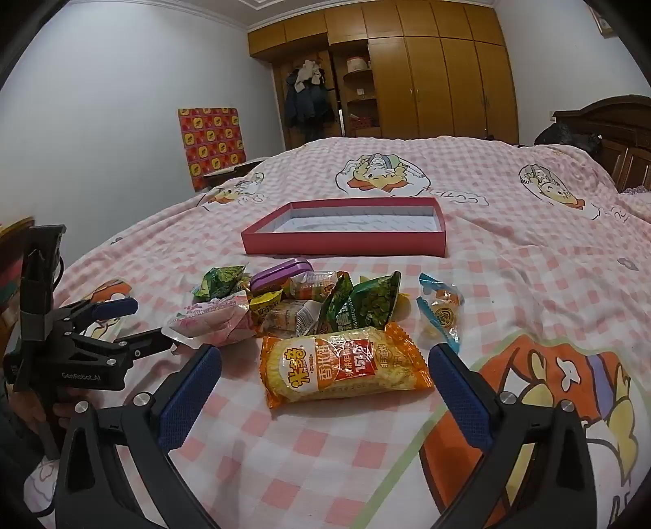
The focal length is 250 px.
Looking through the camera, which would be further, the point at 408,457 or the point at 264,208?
the point at 264,208

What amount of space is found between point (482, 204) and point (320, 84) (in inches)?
119.20

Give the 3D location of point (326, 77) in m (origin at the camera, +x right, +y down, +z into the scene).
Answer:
(-0.001, -2.526, 2.512)

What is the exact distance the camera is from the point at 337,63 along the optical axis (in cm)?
243.3

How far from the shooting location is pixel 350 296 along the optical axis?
176mm

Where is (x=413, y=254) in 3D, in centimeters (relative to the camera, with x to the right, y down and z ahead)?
(10.2, -2.1, 28.0)

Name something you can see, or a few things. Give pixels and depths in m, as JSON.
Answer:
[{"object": "blue-edged sweet", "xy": [442, 313], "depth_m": 0.163}, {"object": "purple tin", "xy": [281, 275], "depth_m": 0.209}, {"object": "orange rice cracker pack", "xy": [346, 372], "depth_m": 0.134}]

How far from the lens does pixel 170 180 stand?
1639 millimetres

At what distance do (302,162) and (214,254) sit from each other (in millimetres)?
577

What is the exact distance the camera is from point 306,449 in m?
0.116

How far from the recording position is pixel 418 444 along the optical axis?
10.8 centimetres

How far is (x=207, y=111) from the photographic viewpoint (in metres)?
1.846

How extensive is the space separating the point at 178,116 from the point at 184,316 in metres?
2.257

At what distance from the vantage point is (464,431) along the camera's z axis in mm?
66

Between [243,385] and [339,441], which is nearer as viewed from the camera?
[339,441]

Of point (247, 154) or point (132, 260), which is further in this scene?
point (247, 154)

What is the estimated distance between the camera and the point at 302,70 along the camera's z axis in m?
2.374

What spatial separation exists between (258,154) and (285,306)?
10.094ft
